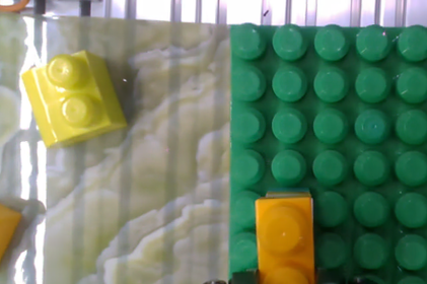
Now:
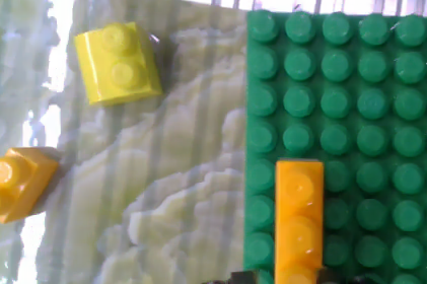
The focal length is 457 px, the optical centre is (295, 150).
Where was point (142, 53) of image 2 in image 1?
[96, 84]
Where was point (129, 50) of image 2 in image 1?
[79, 83]
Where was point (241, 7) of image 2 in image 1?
[204, 21]
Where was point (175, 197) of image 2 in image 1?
[152, 237]
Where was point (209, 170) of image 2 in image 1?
[186, 204]
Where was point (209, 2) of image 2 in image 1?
[168, 19]
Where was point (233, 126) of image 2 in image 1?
[209, 151]
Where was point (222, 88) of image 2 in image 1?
[192, 111]
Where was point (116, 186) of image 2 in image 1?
[86, 232]
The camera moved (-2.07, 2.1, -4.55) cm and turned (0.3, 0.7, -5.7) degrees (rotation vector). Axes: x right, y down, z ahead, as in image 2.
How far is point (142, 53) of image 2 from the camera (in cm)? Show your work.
Same point in image 1: (96, 84)
Lens distortion: small
With the camera's turn undone = (96, 84) rotated by (-0.3, -0.7, 5.7) degrees = (97, 66)
Disparity in x = 97 - 142 = -45 px
Pixels from centre = 97 - 295 = -198 px
Depth = (focal length * move right - pixels from centre * move ahead) / disparity = (457 * (-2.07) - (-198) * (-4.55)) / (-45) = (-945.99 - 900.9) / (-45) = -1846.89 / (-45) = 41.0 cm
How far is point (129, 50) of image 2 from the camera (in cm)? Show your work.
Same point in image 1: (79, 83)
Lens distortion: small
With the camera's turn undone = (79, 83) rotated by (-0.3, -0.7, 5.7) degrees = (80, 64)
Disparity in x = 80 - 129 = -49 px
Pixels from centre = 80 - 295 = -215 px
Depth = (focal length * move right - pixels from centre * move ahead) / disparity = (457 * (-2.07) - (-215) * (-4.55)) / (-49) = (-945.99 - 978.25) / (-49) = -1924.24 / (-49) = 39.3 cm
